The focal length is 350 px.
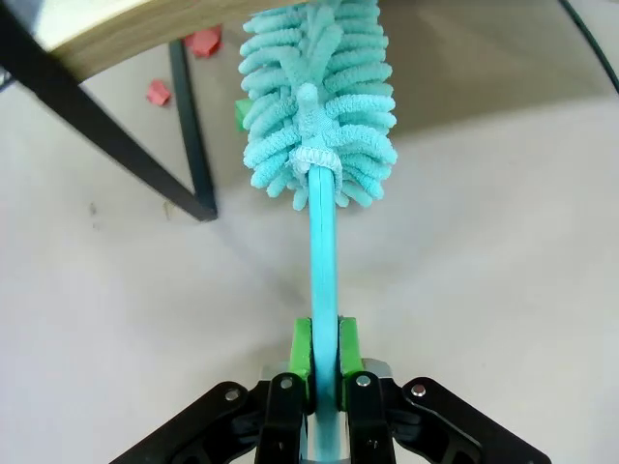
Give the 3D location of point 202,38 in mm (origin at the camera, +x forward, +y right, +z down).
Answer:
(227, -84, -152)

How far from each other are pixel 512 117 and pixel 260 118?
7.76 inches

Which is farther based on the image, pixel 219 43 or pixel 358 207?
pixel 219 43

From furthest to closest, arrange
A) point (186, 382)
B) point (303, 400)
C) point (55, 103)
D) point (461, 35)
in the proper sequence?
point (461, 35) > point (186, 382) > point (303, 400) > point (55, 103)

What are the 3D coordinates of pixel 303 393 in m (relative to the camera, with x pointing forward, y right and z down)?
(0.099, -0.003, 0.047)

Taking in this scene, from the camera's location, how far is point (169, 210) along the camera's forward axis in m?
0.207

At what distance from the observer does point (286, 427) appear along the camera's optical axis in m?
0.084

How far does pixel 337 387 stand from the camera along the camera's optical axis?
4.70 inches

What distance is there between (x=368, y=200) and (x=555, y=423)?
21.8 cm

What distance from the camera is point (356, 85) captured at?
0.434 feet

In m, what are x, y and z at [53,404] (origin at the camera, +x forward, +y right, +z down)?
(0.184, -0.189, 0.121)

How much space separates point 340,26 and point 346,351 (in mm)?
130

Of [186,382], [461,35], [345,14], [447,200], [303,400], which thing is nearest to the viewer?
[303,400]

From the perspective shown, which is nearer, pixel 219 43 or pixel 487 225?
pixel 487 225

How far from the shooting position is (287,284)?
0.201m

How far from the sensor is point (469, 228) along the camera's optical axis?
20.9 centimetres

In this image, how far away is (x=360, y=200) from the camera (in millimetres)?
157

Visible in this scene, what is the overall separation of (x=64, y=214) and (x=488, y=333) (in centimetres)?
29.9

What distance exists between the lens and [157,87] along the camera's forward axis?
22.1 cm

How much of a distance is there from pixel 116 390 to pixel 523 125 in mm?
341

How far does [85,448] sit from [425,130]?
327 mm

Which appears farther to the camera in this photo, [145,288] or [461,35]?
[461,35]

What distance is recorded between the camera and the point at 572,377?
193 mm
